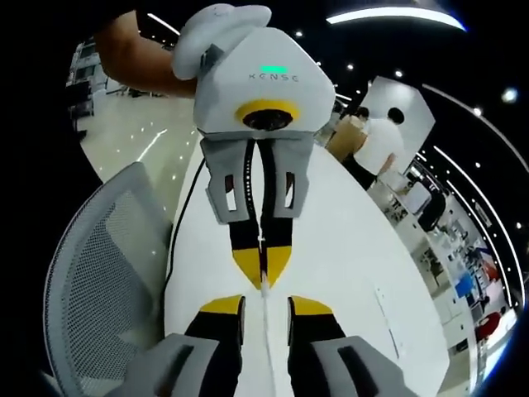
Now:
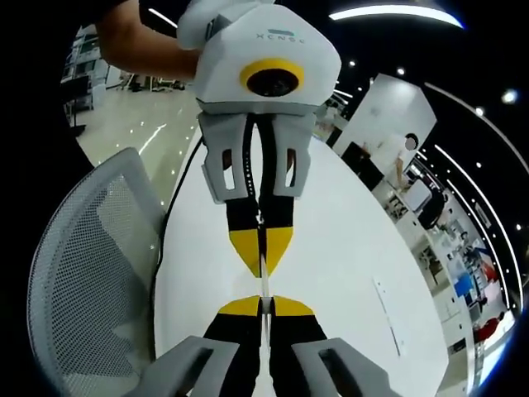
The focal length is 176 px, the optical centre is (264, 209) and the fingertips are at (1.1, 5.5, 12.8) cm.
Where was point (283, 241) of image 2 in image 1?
[283, 259]
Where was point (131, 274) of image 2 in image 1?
[140, 283]
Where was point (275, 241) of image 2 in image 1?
[275, 259]
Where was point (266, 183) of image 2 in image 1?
[267, 203]
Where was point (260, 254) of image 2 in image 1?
[261, 270]
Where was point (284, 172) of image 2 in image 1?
[284, 195]
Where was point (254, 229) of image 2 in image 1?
[256, 248]
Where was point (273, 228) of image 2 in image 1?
[273, 247]
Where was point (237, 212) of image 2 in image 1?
[239, 234]
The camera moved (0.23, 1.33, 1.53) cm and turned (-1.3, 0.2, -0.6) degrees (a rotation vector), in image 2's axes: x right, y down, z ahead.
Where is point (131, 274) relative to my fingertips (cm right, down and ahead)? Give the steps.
Same point in image 1: (140, 283)
Lens distortion: too large to triangulate
Estimated depth: about 20.1 cm
Right of the camera: about -20.6 cm
Down from the camera: about 10.1 cm
From the fingertips = (right, down, depth) - fingertips = (-20.6, 10.1, 20.1) - (1.1, 5.5, 12.8) = (-21.7, 4.6, 7.3) cm
If I closed now, would that point be between the fingertips? no
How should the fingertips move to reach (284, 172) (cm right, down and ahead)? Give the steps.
Same point in image 1: (284, 195)
Lens distortion: small
Corrected for the turn = (284, 195) rotated by (1.3, -0.2, 0.6) degrees = (284, 191)
Parallax in y = 191 - 172 = 19 px
Pixels from centre = 191 - 209 = -18 px
Depth = (focal length * move down - pixels from centre * move ahead) / parallax = (176 * 1.33 - (-18) * 1.53) / 19 = (234.08 - (-27.54)) / 19 = 261.62 / 19 = 13.8 cm
Right of the camera = (x - centre x) * depth / focal length = (284 - 264) * 13.8 / 176 = 1.6 cm
Down from the camera = (y - centre y) * depth / focal length = (172 - 209) * 13.8 / 176 = -2.9 cm
From the fingertips = (right, down, depth) - fingertips = (1.6, -2.9, 13.8) - (1.1, 5.5, 12.8) = (0.5, -8.4, 1.0) cm
If I closed now, would that point be between the fingertips? no
